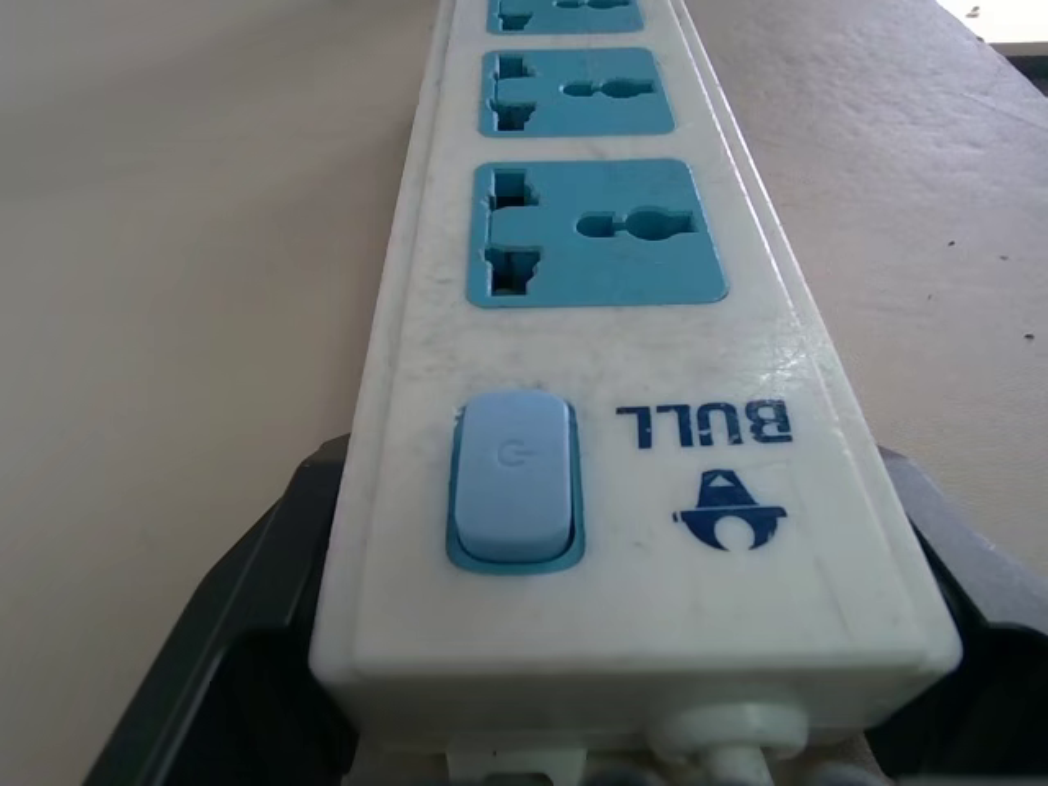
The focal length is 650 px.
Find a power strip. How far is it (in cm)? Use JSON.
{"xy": [619, 531], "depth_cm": 6.0}
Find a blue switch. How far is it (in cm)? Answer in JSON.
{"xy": [514, 516], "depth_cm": 5.9}
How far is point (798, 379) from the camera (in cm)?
7.0
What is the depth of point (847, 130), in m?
0.17
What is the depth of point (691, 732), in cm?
6.0
